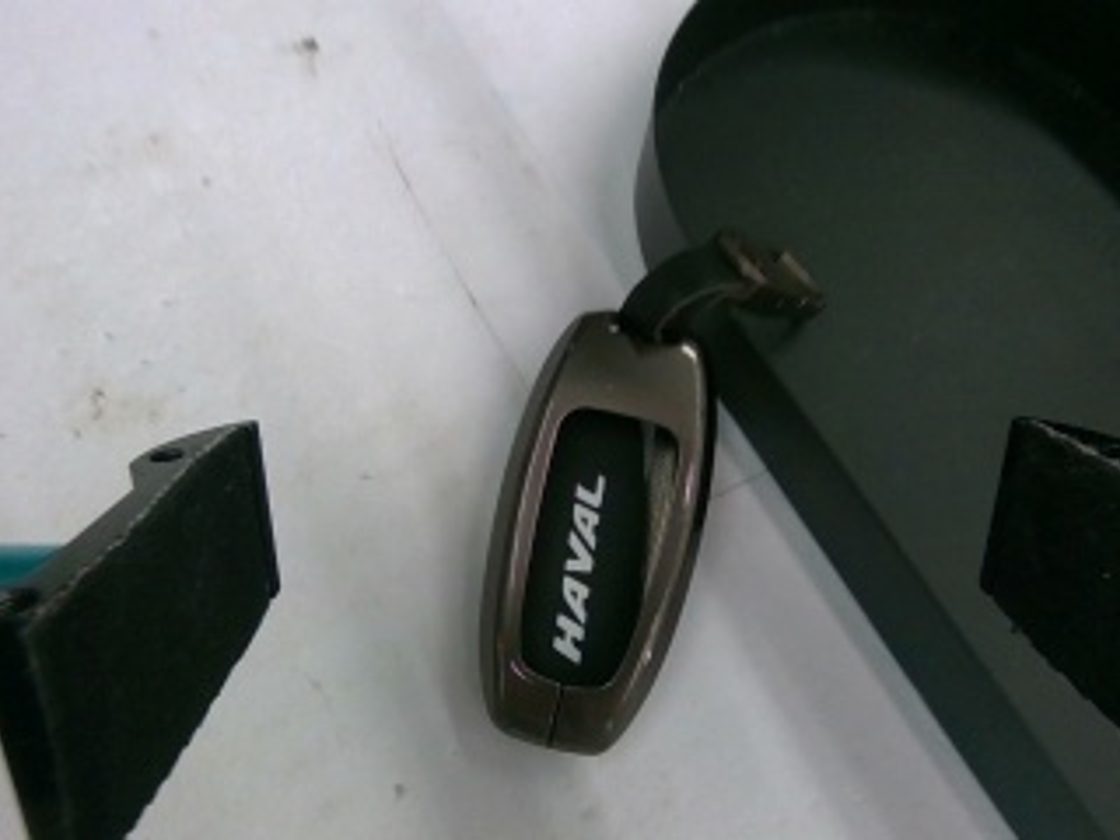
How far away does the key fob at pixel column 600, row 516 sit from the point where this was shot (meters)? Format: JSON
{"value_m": 0.155}

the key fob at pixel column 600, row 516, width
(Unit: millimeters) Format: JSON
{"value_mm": 41}

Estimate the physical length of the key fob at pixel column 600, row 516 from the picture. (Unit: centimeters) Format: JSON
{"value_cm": 8.3}

